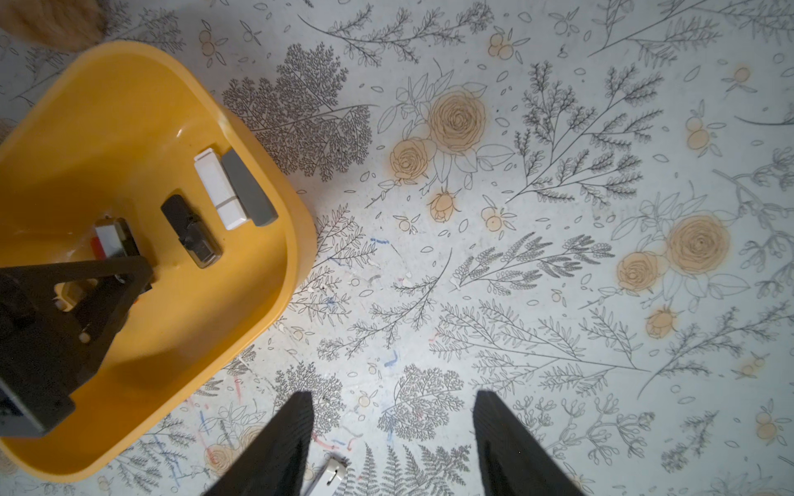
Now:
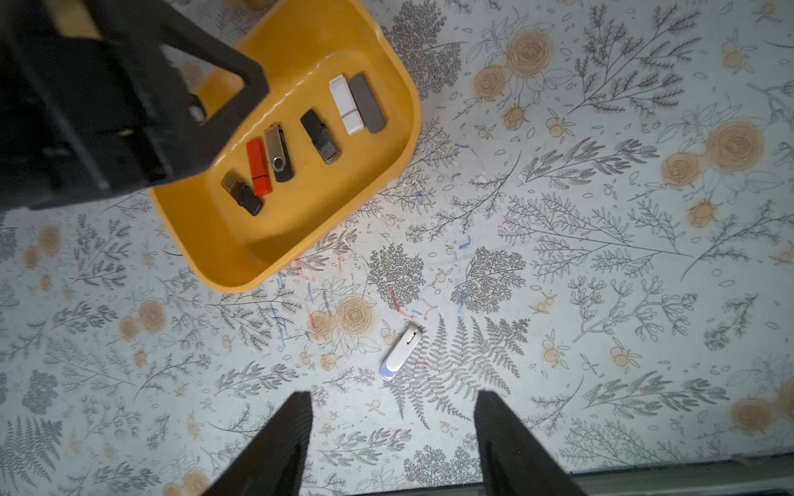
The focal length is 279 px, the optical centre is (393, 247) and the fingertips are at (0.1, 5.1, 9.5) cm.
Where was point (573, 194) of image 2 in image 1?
[516, 300]
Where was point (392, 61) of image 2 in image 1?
[249, 153]
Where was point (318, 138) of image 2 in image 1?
[185, 236]
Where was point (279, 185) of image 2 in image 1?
[146, 294]
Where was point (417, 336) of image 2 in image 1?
[339, 473]
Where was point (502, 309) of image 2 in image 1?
[438, 435]
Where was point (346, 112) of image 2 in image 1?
[221, 201]
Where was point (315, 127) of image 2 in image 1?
[181, 222]
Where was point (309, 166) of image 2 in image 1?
[182, 267]
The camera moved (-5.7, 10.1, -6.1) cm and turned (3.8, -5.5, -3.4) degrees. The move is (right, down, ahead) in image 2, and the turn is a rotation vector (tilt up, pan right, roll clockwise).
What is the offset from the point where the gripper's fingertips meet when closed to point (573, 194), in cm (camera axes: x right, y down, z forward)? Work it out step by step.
Same point in image 1: (516, 300)
Lens distortion: small
Corrected for the turn = (516, 300) rotated by (-3.8, 5.5, 3.4) degrees = (548, 331)
Disparity in y = 331 - 194 = 137 px
Pixels from centre = 331 - 247 = 84 px
Depth = (focal length × move down - pixels from centre × move ahead) / disparity = (279 × 10.1 - 84 × (-6.1)) / 137 = (2817.9 - (-512.4)) / 137 = 3330.3 / 137 = 24.3 cm
Right of the camera ≈ 15.8 cm
Down from the camera ≈ -4.3 cm
Offset = (right, down, depth) - fingertips = (15.8, -4.3, 24.3) - (0.1, 5.1, 9.5) = (15.7, -9.4, 14.8) cm
Is that point where the fingertips would close? no
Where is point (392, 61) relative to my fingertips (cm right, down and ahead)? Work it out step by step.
Same point in image 1: (249, 153)
Lens distortion: small
Corrected for the turn = (249, 153) rotated by (-3.8, 5.5, 3.4) degrees = (289, 170)
Disparity in y = 170 - 61 = 109 px
Pixels from centre = 170 - 247 = -77 px
Depth = (focal length × move down - pixels from centre × move ahead) / disparity = (279 × 10.1 - (-77) × (-6.1)) / 109 = (2817.9 - 469.7) / 109 = 2348.2 / 109 = 21.5 cm
Right of the camera ≈ 0.0 cm
Down from the camera ≈ -13.4 cm
Offset = (right, down, depth) - fingertips = (0.0, -13.4, 21.5) - (0.1, 5.1, 9.5) = (-0.1, -18.5, 12.0) cm
Is that point where the fingertips would close? no
